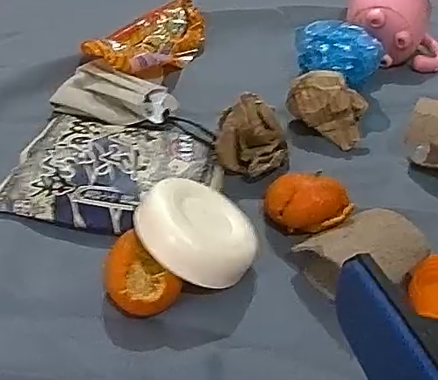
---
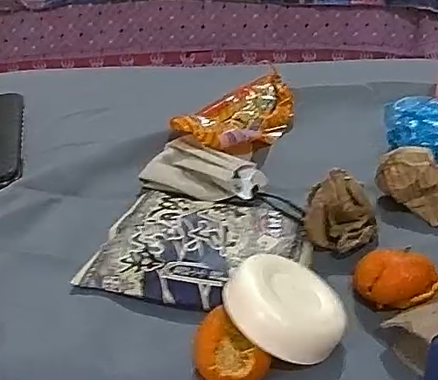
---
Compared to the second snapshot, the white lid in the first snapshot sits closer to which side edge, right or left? left
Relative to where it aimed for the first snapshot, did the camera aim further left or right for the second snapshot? left
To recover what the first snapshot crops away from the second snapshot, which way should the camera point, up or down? up
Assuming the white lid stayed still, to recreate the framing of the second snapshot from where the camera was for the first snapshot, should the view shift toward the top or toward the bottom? toward the top
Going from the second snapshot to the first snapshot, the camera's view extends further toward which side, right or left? right
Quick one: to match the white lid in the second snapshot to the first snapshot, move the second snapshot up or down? up
